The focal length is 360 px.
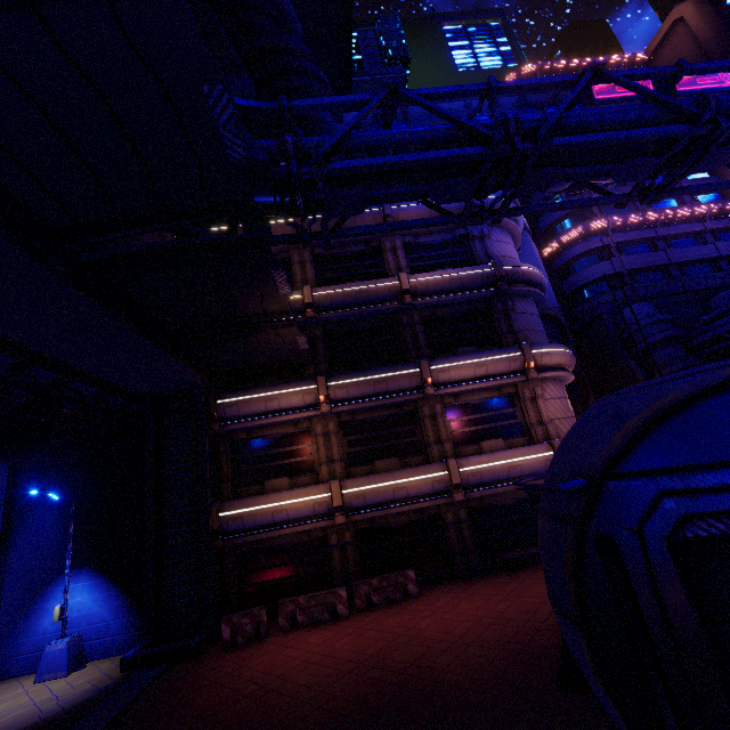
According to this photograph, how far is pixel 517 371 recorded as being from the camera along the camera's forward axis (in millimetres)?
17562

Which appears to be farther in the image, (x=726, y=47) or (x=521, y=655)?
(x=726, y=47)

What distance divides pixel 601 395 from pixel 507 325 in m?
14.6

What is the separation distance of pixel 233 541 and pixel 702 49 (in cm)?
5957

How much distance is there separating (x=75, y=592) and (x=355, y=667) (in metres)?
11.8

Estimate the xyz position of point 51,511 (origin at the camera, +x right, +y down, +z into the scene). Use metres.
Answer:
(-12.66, 5.93, 14.76)

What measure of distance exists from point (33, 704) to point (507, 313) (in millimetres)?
22818

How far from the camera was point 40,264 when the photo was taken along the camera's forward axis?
7113mm

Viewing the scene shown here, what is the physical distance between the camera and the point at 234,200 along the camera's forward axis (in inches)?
287

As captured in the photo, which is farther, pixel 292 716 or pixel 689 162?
pixel 689 162

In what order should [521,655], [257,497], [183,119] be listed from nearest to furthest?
[183,119], [521,655], [257,497]

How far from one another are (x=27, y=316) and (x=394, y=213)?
1628cm

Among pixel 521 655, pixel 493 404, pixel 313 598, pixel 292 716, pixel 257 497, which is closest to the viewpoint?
pixel 292 716

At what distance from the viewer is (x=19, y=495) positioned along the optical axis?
587 inches

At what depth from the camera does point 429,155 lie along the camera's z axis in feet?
26.2

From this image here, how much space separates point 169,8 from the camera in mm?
4379

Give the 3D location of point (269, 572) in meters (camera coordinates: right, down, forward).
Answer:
(-4.00, 8.69, 15.32)

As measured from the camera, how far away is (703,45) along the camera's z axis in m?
36.1

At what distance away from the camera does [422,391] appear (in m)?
17.0

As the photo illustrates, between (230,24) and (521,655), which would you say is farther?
(230,24)

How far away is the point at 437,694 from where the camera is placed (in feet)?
24.7

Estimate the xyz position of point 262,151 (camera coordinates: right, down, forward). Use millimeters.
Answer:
(-2081, -4360, 7441)

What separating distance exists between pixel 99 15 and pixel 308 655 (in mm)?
14011
